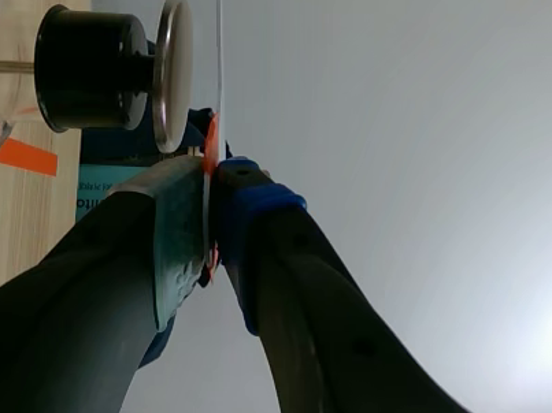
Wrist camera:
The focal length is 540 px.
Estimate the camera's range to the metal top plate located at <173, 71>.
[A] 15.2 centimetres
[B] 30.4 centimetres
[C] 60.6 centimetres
[A]
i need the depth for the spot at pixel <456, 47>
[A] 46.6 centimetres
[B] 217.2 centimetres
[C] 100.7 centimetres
[C]
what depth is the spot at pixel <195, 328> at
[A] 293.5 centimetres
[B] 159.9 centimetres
[B]
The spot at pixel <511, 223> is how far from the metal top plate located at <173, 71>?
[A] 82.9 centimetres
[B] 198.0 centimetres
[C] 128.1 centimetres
[C]
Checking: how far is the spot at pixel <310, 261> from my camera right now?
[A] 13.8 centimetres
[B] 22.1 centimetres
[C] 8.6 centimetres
[C]
